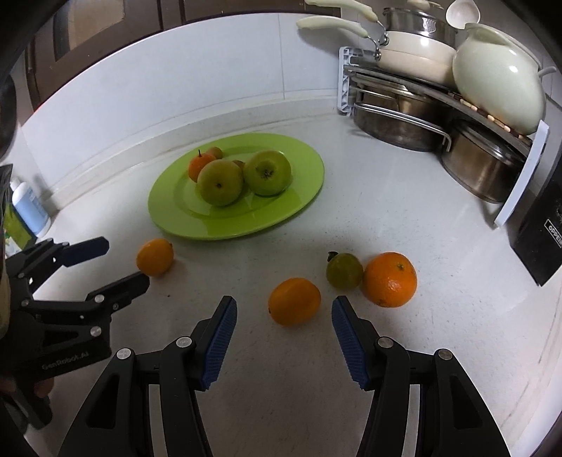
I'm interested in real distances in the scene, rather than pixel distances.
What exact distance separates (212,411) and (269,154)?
0.23m

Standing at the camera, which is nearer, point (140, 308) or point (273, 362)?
point (273, 362)

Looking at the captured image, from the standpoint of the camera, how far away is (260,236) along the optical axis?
0.665 feet

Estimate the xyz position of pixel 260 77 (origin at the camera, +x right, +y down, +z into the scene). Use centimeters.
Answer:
(-4.6, -31.8, 32.9)

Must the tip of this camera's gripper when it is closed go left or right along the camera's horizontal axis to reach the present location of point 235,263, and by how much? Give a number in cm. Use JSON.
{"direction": "left", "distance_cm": 4.3}

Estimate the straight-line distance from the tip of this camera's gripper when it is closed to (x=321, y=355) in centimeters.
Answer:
4.7

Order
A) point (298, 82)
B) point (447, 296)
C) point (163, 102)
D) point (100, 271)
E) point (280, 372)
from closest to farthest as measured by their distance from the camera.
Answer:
point (280, 372)
point (447, 296)
point (100, 271)
point (163, 102)
point (298, 82)

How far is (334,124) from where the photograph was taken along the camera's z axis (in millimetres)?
385

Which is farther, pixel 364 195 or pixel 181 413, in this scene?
pixel 364 195

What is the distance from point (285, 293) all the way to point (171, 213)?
158 mm

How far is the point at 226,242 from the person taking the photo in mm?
200

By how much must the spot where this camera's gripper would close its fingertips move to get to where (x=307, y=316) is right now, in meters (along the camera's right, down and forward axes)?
(0.014, 0.012, 0.004)

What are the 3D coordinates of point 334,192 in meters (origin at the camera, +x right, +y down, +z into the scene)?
(0.058, -0.056, 0.239)

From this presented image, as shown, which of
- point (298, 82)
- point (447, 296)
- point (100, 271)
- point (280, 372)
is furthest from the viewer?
point (298, 82)

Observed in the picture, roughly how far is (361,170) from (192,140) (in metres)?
0.32

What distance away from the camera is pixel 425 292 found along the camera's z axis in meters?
0.15

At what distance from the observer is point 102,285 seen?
17.1 cm

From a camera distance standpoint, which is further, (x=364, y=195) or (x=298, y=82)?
(x=298, y=82)

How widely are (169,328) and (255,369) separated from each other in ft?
0.25

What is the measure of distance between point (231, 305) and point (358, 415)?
0.360 ft

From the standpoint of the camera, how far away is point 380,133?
32.3 centimetres

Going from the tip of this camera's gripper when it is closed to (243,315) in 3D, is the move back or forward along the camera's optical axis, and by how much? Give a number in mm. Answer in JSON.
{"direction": "forward", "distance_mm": 24}

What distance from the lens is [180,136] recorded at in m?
0.35

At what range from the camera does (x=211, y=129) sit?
1.187ft

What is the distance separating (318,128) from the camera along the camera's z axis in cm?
36.9

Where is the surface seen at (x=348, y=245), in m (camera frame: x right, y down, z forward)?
(0.058, 0.003, 0.190)

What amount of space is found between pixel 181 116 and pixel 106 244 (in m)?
0.30
